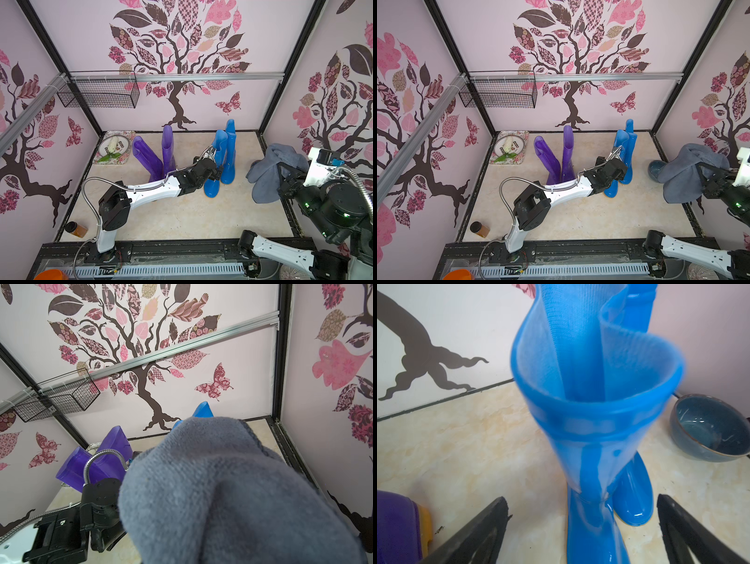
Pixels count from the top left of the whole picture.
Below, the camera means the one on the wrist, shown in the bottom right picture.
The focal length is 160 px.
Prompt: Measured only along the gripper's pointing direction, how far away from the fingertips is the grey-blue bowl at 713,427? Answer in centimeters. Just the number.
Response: 24.7

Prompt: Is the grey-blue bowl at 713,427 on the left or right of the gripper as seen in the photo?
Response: right

